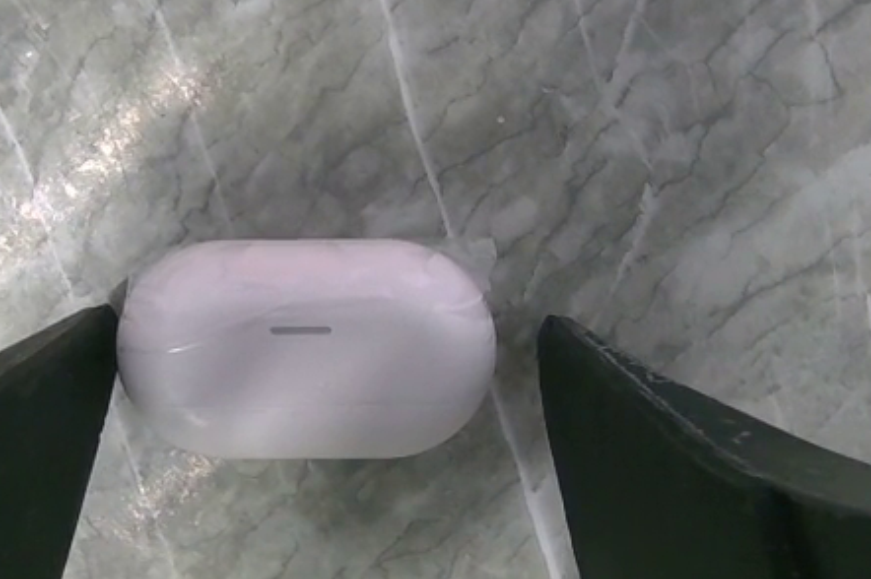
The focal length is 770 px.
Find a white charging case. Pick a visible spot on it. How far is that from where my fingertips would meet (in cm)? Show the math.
Where the fingertips would meet: at (327, 333), depth ≈ 14.9 cm
White charging case: at (278, 349), depth ≈ 12.9 cm
Forward = object depth - fingertip depth = 12.9 - 14.9 = -2.0 cm
Right of the fingertips ≈ -0.7 cm
Down from the fingertips ≈ 0.0 cm
Total distance = sqrt(forward^2 + right^2 + down^2) = sqrt((-2.0)^2 + (-0.7)^2 + 0.0^2) = 2.1 cm
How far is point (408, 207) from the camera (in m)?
0.15
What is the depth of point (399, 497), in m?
0.16
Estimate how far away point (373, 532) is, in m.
0.16
